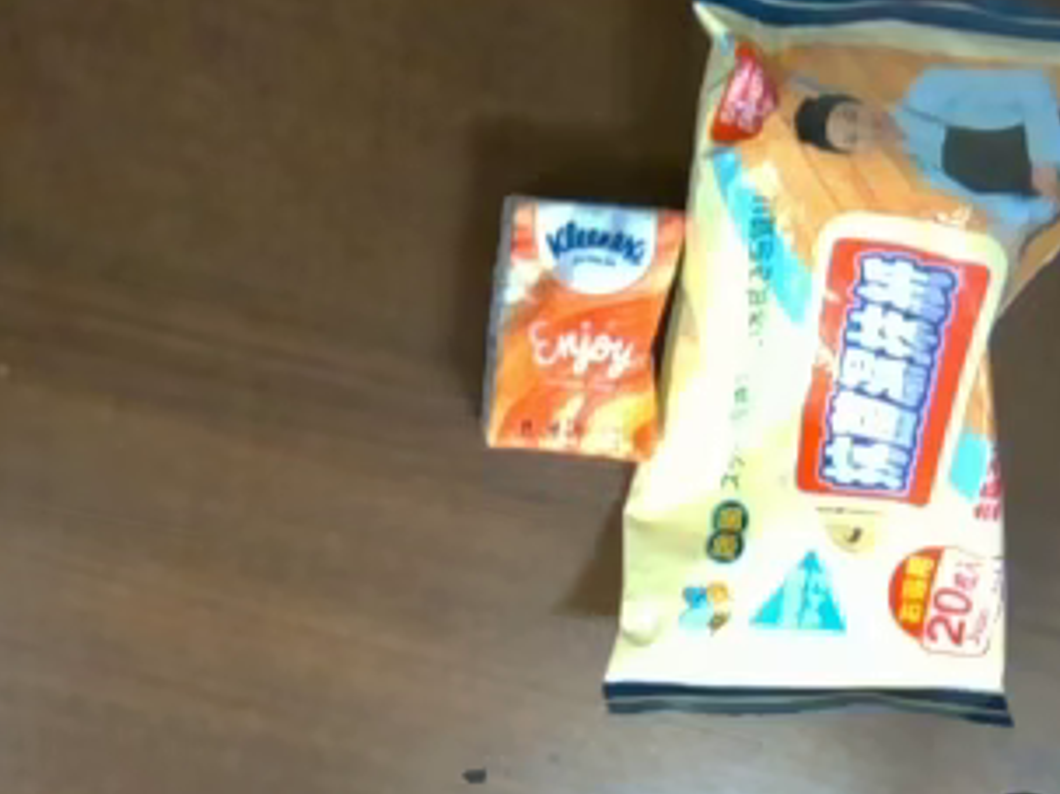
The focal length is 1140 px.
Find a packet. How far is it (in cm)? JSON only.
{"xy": [921, 124], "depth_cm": 32.7}
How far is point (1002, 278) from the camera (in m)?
0.338
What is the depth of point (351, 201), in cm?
35.1
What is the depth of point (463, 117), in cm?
34.8
